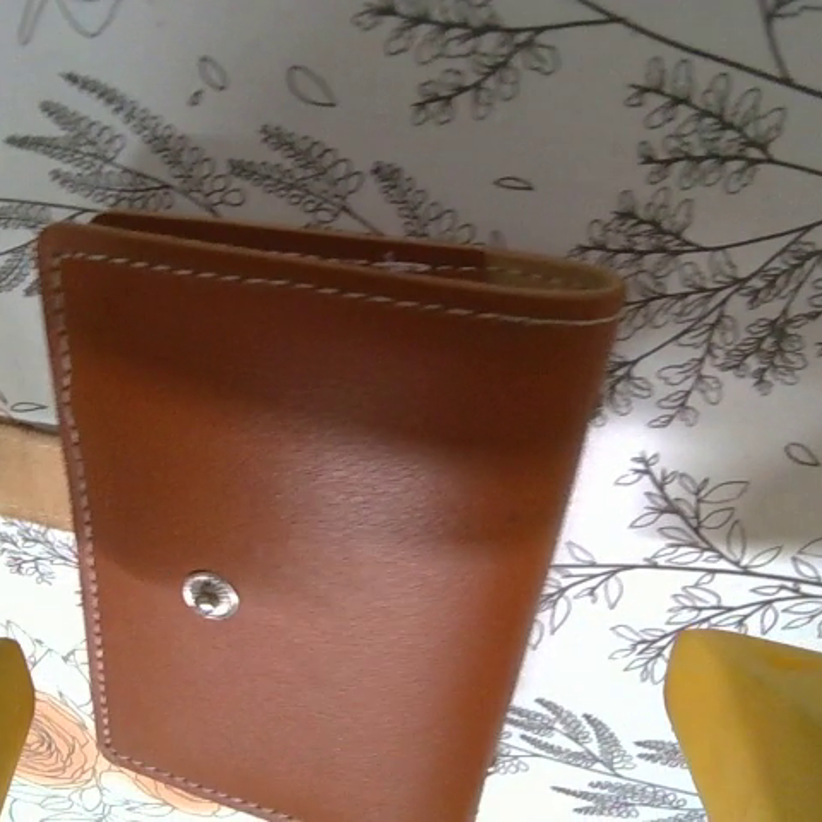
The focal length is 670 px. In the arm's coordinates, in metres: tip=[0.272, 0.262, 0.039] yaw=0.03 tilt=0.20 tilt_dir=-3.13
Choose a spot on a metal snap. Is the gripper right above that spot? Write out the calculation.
Metal snap: pixel (211, 598)
Spot straight below the gripper: (357, 630)
Offset right in the picture ≈ -0.023 m
Offset up in the picture ≈ 0.002 m
Picture right, in the arm's axes = (cos(yaw), sin(yaw)) = (cos(0.03), sin(0.03)) = (1.000, 0.030)
Picture up, in the arm's axes = (-sin(yaw), cos(yaw)) = (-0.030, 1.000)
Move = offset right · picture right + offset up · picture up = -0.023 · (1.000, 0.030) + 0.002 · (-0.030, 1.000) = (-0.023, 0.001) m
Goal = tip + move = (0.272, 0.262) + (-0.023, 0.001) = (0.249, 0.263) m
Distance to move = √((-0.023)² + 0.001²) = 0.023 m
Lined up (within 0.02 m)? 0.023 ≥ 0.02, so no
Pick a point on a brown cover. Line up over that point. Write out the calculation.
Brown cover: pixel (329, 420)
Spot straight below the gripper: (357, 630)
Offset right in the picture ≈ -0.004 m
Offset up in the picture ≈ 0.034 m
Picture right, in the arm's axes = (cos(yaw), sin(yaw)) = (cos(0.03), sin(0.03)) = (1.000, 0.030)
Picture up, in the arm's axes = (-sin(yaw), cos(yaw)) = (-0.030, 1.000)
Move = offset right · picture right + offset up · picture up = -0.004 · (1.000, 0.030) + 0.034 · (-0.030, 1.000) = (-0.005, 0.034) m
Goal = tip + move = (0.272, 0.262) + (-0.005, 0.034) = (0.267, 0.296) m
Distance to move = √((-0.005)² + 0.034²) = 0.034 m
Lined up before moving (within 0.02 m)? 0.034 ≥ 0.02, so no
